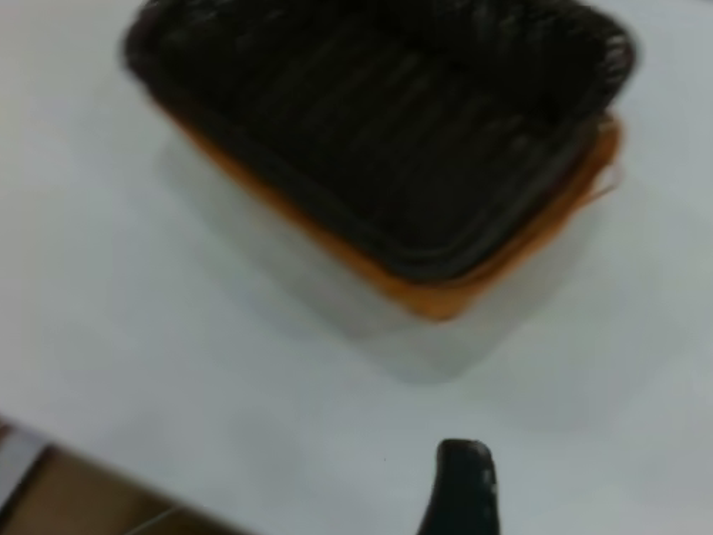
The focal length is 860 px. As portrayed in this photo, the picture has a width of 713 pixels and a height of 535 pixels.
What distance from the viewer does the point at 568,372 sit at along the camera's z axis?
577 millimetres

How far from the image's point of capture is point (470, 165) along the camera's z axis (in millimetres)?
600

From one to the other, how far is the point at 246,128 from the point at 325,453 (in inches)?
9.42

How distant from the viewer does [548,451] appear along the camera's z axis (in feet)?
1.80

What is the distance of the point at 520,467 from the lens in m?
0.11

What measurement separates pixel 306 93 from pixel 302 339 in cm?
18.4

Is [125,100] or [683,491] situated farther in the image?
[125,100]

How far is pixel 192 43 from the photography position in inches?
24.31

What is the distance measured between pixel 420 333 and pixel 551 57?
0.666 ft

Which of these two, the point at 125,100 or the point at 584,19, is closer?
the point at 584,19

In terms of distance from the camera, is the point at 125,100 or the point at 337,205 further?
the point at 125,100

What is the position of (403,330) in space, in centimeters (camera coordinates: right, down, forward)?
(3.3, 4.4, 60.0)

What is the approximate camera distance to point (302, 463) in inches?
21.78

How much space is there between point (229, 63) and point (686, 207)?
1.167 ft

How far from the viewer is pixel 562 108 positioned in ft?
1.89

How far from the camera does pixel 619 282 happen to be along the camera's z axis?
2.006ft

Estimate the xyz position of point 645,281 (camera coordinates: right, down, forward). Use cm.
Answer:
(20.5, 1.0, 61.1)

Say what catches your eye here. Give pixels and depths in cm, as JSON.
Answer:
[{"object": "black basket", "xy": [386, 128], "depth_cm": 62.0}, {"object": "brown basket", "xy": [429, 292], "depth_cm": 50.9}]
